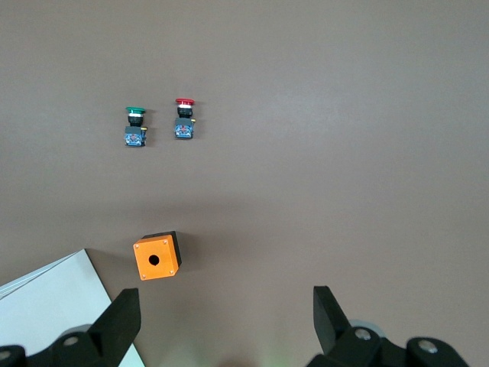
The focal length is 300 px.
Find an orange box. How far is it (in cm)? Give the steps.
Location: (157, 251)
Endpoints: (136, 260), (178, 251)
Apparent size = sqrt((178 - 136)^2 + (260 - 251)^2) = 43 px
Physical size ≈ 8.6 cm
Depth = focal length * physical size / apparent size = 300 * 8.6 / 43 = 60.0 cm
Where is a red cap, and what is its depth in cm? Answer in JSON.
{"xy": [182, 101], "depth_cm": 58.8}
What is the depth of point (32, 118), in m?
0.627
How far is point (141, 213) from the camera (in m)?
0.648
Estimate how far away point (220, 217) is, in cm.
64.5
